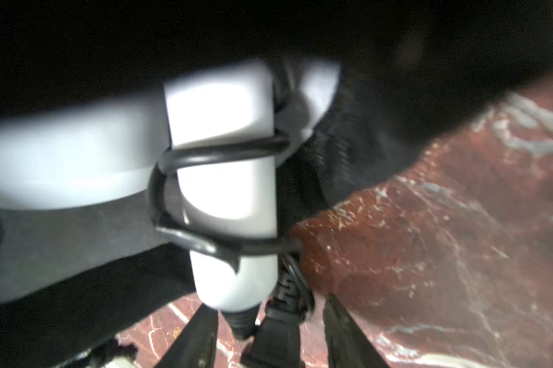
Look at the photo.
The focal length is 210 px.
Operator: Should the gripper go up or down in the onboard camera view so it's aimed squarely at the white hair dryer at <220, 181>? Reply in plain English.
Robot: Head up to aim at the white hair dryer at <220, 181>.
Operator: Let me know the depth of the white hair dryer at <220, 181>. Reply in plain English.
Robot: It's about 0.058 m away.
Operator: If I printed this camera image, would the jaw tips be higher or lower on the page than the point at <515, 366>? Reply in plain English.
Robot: In the camera image, the jaw tips appear higher than the point at <515, 366>.
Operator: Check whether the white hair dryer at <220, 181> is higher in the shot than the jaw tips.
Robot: Yes.
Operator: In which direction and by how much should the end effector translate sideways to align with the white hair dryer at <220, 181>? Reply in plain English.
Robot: Approximately 0.014 m to the left.
